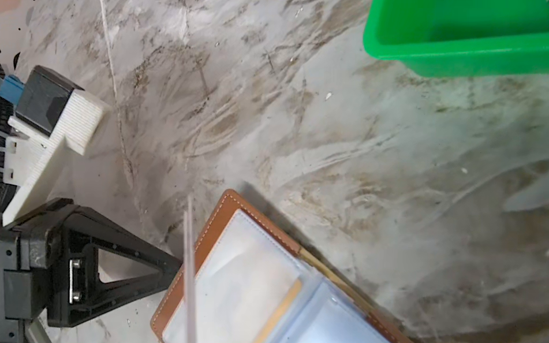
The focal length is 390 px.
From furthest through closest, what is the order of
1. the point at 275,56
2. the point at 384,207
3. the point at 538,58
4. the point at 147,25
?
1. the point at 147,25
2. the point at 275,56
3. the point at 384,207
4. the point at 538,58

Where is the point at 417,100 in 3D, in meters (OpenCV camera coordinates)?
(0.062, -0.029, 0.202)

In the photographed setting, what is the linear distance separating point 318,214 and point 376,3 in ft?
0.303

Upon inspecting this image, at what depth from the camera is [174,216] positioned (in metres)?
0.269

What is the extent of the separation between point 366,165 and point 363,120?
0.87 inches

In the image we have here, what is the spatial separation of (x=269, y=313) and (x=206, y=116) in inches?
5.41

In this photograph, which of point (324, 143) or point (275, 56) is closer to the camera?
point (324, 143)

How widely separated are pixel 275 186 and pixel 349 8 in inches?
3.81

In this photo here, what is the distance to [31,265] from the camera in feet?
0.594

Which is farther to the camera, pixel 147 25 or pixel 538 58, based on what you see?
pixel 147 25

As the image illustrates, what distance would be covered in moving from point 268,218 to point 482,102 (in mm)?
105

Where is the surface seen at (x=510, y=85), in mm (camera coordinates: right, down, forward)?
(90, -30, 185)

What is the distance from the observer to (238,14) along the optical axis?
283mm

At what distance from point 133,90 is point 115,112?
0.028 meters

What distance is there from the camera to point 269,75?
25.5 cm

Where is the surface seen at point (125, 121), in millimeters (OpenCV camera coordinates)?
(-133, -42, 332)

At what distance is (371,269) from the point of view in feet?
0.629

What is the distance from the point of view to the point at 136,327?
0.863 ft

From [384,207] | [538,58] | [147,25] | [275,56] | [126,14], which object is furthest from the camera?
[126,14]

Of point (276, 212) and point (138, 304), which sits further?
point (138, 304)

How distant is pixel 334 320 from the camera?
0.608 ft

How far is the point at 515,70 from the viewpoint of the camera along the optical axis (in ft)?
0.586

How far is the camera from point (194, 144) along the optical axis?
0.276 m
